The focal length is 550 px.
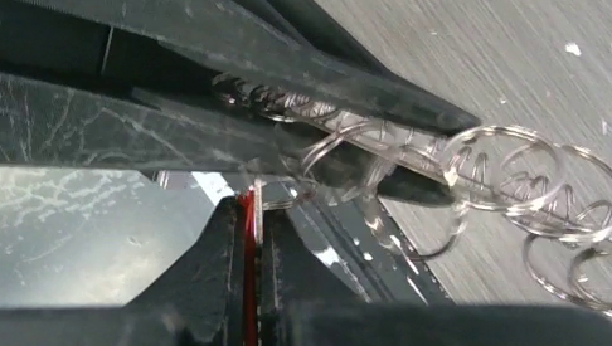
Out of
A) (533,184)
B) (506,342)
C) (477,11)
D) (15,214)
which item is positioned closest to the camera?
(506,342)

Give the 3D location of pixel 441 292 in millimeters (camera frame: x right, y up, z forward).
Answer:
(116, -103, 486)

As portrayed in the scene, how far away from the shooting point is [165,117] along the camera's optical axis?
115mm

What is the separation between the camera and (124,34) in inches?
5.30

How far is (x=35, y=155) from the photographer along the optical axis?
0.365ft

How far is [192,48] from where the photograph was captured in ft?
0.364

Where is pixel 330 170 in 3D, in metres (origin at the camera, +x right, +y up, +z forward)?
(0.005, 0.001, 0.119)

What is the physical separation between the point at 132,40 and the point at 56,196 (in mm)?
461

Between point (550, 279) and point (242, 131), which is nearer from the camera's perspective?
point (242, 131)

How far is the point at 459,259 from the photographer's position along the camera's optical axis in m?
0.477

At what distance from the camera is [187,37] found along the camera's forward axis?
11.0 cm

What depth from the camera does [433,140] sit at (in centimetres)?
11.4

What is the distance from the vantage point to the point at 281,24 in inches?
4.99

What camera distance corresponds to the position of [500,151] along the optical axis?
0.109 m

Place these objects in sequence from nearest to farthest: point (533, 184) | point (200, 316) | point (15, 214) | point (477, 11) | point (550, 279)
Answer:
point (200, 316), point (533, 184), point (477, 11), point (550, 279), point (15, 214)

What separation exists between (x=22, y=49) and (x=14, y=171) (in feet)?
1.610

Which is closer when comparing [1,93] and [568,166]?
[1,93]

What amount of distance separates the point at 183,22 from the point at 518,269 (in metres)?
0.428

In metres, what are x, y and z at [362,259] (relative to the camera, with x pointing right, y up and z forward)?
(0.049, -0.077, 0.494)

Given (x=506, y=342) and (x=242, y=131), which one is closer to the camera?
(x=506, y=342)

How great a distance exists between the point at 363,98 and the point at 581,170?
389 mm

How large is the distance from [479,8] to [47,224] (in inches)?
18.12

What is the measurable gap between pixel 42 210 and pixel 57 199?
0.079 ft
